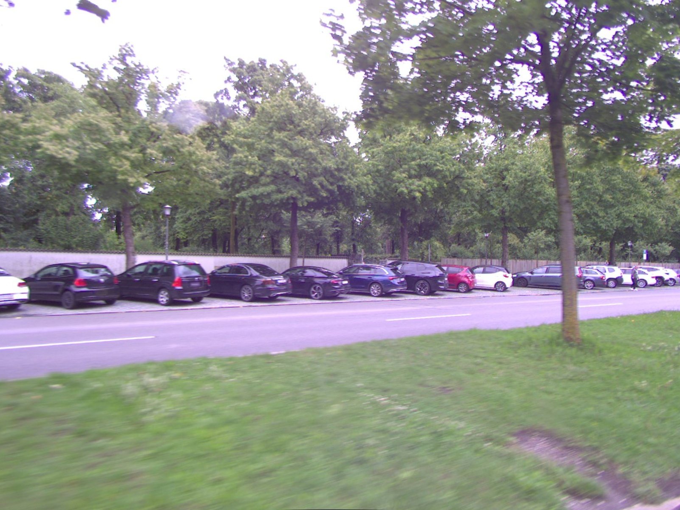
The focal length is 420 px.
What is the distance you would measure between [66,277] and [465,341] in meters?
12.9

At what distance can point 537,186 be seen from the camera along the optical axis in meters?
29.1

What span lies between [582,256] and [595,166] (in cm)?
6046

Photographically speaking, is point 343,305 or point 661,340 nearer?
point 661,340

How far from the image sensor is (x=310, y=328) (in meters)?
9.27

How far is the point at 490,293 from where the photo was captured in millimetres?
21324

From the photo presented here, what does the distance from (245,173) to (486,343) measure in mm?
15644

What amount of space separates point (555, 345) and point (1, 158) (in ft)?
73.0

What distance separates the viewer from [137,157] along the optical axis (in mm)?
15854

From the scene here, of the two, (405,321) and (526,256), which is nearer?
(405,321)

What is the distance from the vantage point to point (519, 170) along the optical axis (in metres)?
28.0

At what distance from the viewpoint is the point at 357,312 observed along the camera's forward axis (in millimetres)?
12713

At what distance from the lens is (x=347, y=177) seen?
66.8 ft

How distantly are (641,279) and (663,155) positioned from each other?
27958mm

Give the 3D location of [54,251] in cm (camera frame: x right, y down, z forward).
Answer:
(-1765, -19, 2571)

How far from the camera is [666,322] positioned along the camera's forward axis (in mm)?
8942

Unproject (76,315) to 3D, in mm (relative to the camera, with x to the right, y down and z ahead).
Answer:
(-7386, 1641, 11645)

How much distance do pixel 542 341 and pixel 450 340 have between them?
136cm

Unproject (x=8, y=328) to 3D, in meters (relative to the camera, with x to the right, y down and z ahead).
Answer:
(-7.35, 1.58, 9.20)

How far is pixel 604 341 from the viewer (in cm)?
646

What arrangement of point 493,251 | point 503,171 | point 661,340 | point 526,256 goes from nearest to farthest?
point 661,340 < point 503,171 < point 493,251 < point 526,256

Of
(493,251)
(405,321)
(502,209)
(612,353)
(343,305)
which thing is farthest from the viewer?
(493,251)

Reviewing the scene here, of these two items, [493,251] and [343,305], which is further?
[493,251]
